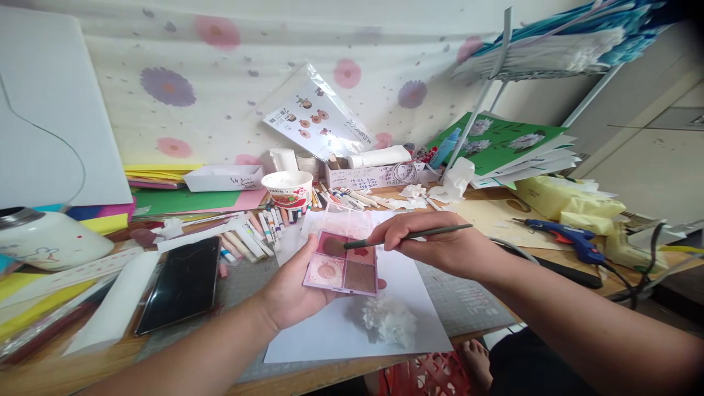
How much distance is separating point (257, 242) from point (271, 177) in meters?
0.218

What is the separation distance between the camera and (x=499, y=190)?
22.82 inches

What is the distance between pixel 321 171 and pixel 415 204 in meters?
0.344

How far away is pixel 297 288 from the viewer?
178mm

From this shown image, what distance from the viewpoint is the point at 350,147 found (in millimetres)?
585

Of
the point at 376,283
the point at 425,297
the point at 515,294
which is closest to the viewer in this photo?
the point at 515,294

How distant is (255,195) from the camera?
18.82 inches

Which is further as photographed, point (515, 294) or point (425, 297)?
point (425, 297)

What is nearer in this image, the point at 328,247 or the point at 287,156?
the point at 328,247

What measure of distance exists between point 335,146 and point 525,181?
1.920 ft

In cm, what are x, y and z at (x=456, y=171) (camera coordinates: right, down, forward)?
(29.4, -9.3, 48.1)

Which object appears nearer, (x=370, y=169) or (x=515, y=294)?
(x=515, y=294)

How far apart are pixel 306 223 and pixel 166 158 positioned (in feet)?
1.654

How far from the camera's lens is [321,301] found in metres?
0.205

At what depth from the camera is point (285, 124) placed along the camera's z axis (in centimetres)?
48.0

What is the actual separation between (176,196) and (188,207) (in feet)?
0.270

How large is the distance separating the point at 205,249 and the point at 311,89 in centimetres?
54.8

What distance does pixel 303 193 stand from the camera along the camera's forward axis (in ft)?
1.354

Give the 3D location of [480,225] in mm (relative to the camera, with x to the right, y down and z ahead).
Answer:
(307, 92, 410)

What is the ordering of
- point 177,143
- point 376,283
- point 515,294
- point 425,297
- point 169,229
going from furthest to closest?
1. point 177,143
2. point 169,229
3. point 425,297
4. point 376,283
5. point 515,294

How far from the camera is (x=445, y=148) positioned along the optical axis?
53.3 cm

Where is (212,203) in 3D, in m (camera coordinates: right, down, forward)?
(-0.358, 0.026, 0.443)

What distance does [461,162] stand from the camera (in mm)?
475
